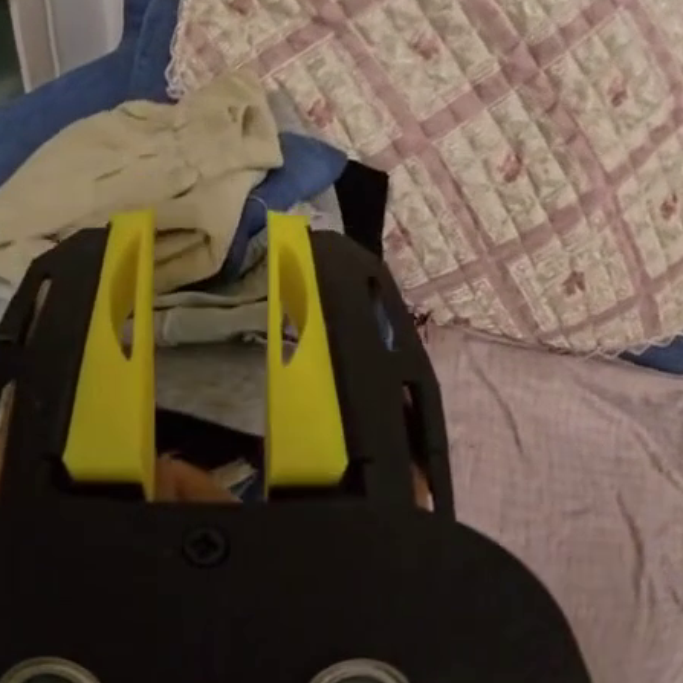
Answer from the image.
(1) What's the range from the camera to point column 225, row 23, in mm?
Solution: Approximately 458 mm.
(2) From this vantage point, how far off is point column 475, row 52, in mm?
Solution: It's 443 mm away.
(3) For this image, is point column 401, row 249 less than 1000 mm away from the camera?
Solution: Yes
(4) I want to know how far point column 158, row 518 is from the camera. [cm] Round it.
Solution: About 6 cm.
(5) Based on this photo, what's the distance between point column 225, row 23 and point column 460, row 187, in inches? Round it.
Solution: Close to 15 in.
